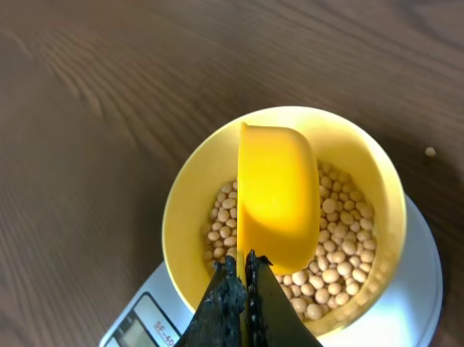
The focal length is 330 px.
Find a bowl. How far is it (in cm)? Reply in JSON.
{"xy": [344, 146], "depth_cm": 17.0}
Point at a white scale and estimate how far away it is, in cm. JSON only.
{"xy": [394, 330], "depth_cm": 15.8}
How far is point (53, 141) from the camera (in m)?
0.377
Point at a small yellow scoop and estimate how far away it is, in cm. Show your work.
Location: (278, 201)
Endpoints: (238, 198), (319, 200)
Span in the image = √((319 - 238)² + (200 - 198)²) = 81 px
Real span ≈ 2.9 cm
Distance from the camera = focal length × real span / span in the image = 330 × 2.9 / 81 = 11.8 cm
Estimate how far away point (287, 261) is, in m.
0.116
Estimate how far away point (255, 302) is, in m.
0.074
